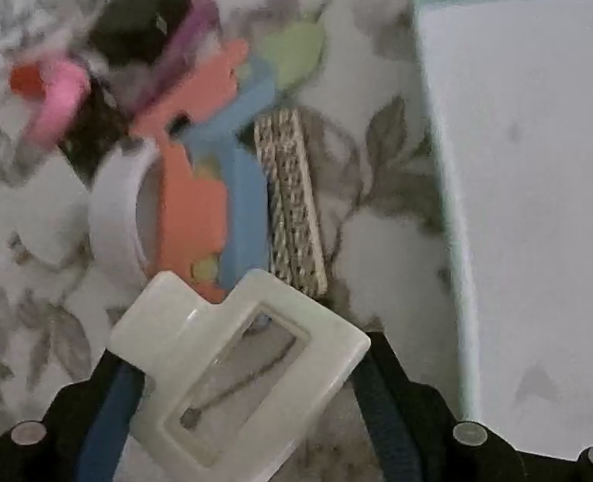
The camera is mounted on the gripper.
Depth reading at point x=421, y=39?
(1) 16.8 centimetres
(2) 10.6 centimetres
(3) 6.6 centimetres
(4) 4.2 centimetres
1
what is distance of point x=369, y=185 to the camera
(1) 26.5 centimetres
(2) 37.5 centimetres
(3) 13.2 centimetres
(4) 18.7 centimetres
4
I'm trying to tell which is farther from the camera, point x=572, y=85 or point x=5, y=174.
(1) point x=572, y=85
(2) point x=5, y=174
2
What's the distance from my viewpoint to the white square clip at x=243, y=383?
(1) 17.2 centimetres
(2) 9.6 centimetres
1
